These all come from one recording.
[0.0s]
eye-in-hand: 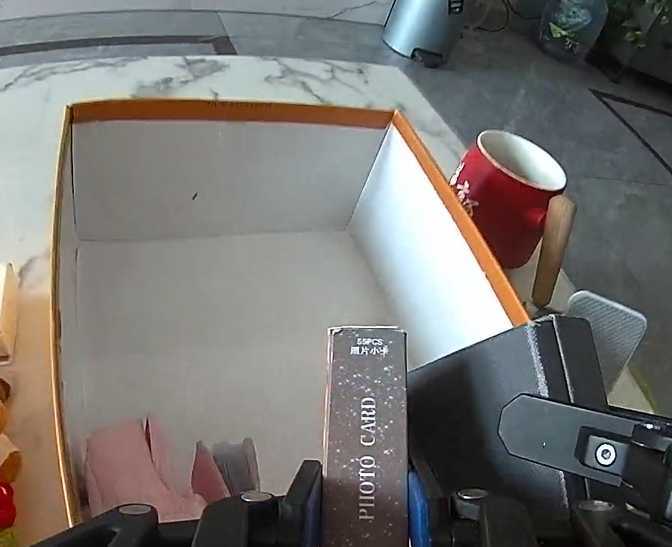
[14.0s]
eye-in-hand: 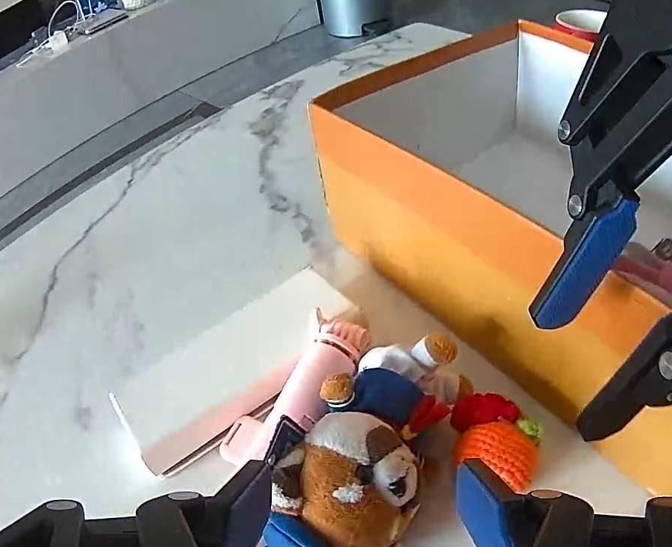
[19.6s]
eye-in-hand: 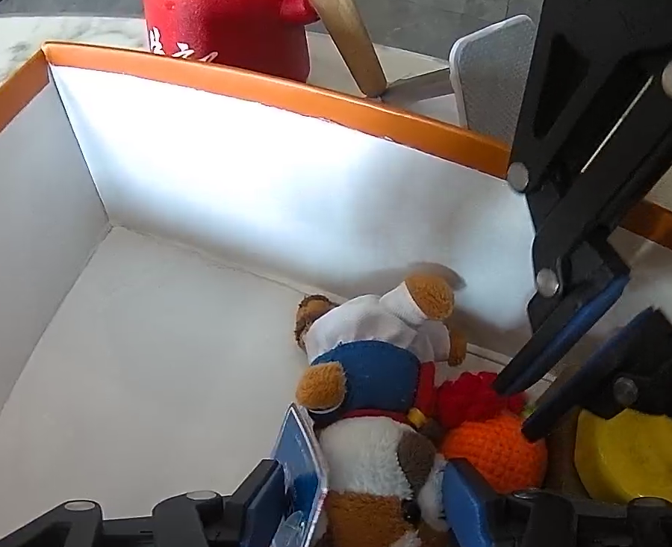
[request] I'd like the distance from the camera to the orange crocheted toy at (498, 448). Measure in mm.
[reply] 168
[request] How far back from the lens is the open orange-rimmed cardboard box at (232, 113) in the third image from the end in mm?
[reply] 304
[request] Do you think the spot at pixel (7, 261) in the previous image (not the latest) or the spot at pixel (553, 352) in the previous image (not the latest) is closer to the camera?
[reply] spot at pixel (553, 352) in the previous image (not the latest)
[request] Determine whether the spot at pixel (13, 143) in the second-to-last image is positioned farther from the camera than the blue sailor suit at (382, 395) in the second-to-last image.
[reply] yes
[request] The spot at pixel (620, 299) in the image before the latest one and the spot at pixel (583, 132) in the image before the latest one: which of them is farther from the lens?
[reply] spot at pixel (620, 299) in the image before the latest one
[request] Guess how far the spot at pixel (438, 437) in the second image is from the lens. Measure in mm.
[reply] 269
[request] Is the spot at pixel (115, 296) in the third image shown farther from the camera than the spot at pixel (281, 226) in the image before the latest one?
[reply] no
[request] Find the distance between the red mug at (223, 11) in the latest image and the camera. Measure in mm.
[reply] 248
